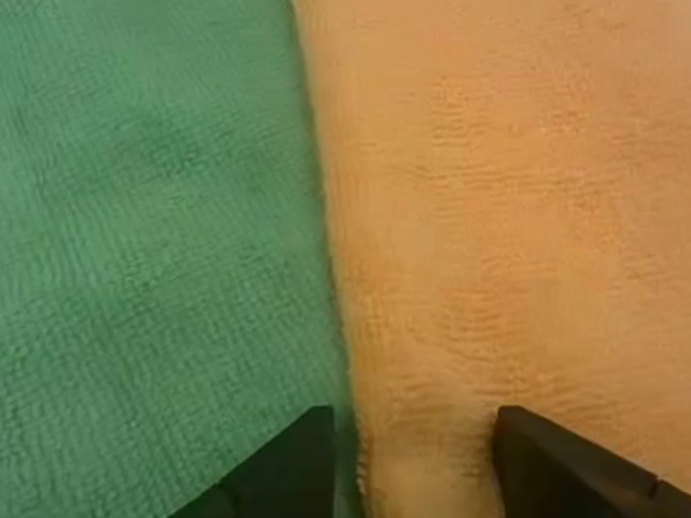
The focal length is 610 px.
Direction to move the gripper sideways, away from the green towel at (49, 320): right.
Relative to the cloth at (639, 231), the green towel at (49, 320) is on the left in the image.
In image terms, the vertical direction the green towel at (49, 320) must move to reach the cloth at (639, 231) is up.
